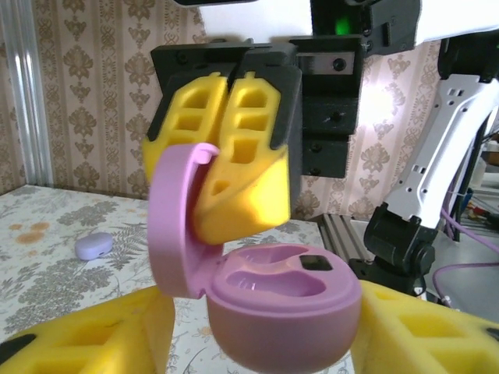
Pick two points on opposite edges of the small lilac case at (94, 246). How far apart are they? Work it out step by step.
Real span ~ 4.1 cm
Opposite edges: (89, 234), (98, 256)
Span in pixels = sqrt((98 - 89)**2 + (256 - 234)**2) = 24 px
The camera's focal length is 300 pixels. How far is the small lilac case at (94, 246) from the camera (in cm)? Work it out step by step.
Distance from the camera = focal length * real span / span in pixels = 300 * 4.1 / 24 = 51.2 cm
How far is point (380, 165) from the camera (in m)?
0.717
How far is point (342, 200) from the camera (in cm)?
75.3
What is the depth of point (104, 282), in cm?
44.1
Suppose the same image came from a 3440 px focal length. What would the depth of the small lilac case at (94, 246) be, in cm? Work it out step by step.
Distance from the camera = focal length * real span / span in pixels = 3440 * 4.1 / 24 = 587.7 cm
